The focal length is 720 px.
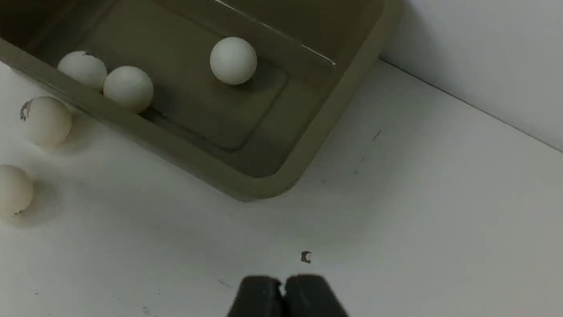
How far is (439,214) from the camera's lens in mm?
590

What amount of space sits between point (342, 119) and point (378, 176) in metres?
0.060

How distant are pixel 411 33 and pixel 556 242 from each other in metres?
0.208

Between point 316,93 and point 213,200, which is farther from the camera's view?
point 316,93

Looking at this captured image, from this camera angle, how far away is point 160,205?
567 millimetres

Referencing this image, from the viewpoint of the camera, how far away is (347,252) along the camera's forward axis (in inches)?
22.27

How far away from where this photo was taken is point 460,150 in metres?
0.621

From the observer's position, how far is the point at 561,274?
57.6 centimetres

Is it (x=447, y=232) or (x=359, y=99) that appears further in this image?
(x=359, y=99)

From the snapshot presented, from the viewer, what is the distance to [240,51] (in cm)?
60.7

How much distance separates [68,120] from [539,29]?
1.220ft

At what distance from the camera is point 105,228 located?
55.4cm

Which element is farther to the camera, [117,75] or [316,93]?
[316,93]

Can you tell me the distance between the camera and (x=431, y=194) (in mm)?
598

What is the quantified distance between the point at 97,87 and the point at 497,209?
34.2 cm

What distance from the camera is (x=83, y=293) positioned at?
1.733 ft

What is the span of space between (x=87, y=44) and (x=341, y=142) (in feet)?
0.793

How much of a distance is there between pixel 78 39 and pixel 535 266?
431 millimetres

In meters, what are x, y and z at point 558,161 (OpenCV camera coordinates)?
(0.236, 0.002, 0.626)

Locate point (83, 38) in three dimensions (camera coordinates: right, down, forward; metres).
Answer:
(-0.178, -0.108, 0.641)

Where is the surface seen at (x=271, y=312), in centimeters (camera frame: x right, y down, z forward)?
(-0.1, 2.1, 10.1)
